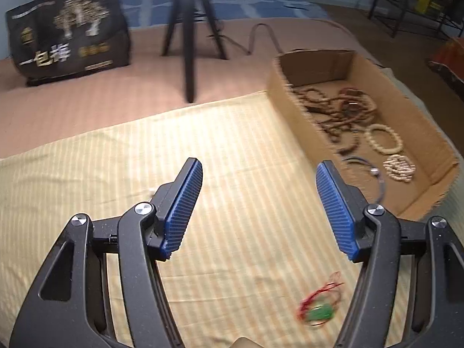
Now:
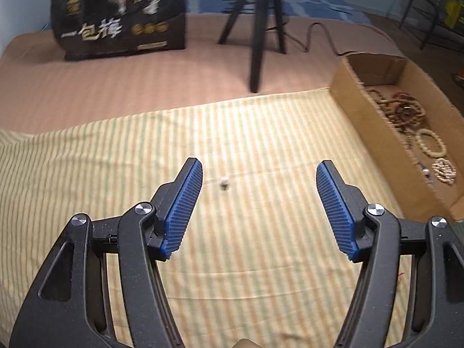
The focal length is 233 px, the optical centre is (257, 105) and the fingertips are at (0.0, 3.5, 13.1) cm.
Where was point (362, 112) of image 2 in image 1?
[293, 115]
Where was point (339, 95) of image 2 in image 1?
[274, 97]
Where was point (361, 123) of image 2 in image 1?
[294, 126]
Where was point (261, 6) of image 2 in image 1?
[187, 17]
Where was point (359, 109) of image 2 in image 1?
[290, 112]
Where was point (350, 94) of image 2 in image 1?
[280, 97]
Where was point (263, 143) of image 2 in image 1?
[191, 154]
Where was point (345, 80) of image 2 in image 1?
[275, 82]
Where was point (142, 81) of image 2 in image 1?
[89, 101]
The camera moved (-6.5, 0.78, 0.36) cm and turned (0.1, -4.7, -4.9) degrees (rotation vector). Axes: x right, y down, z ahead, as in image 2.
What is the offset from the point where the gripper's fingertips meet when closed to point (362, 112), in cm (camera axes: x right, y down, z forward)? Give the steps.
In image 1: (293, 115)
Lens distortion: too large to triangulate
Depth: about 26.2 cm
Right of the camera: about 12.8 cm
Down from the camera: about 0.9 cm
Offset = (right, down, depth) - fingertips = (12.8, 0.9, 26.2) - (0.0, 3.5, 13.1) = (12.8, -2.6, 13.1) cm
Is that point where the fingertips would close? no
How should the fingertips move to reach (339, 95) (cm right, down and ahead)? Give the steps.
In image 1: (274, 97)
Lens distortion: too large to triangulate
Depth: about 31.2 cm
Right of the camera: about 11.5 cm
Down from the camera: about -1.4 cm
Offset = (right, down, depth) - fingertips = (11.5, -1.4, 31.2) - (0.0, 3.5, 13.1) = (11.5, -4.9, 18.1) cm
Is that point where the fingertips would close? no
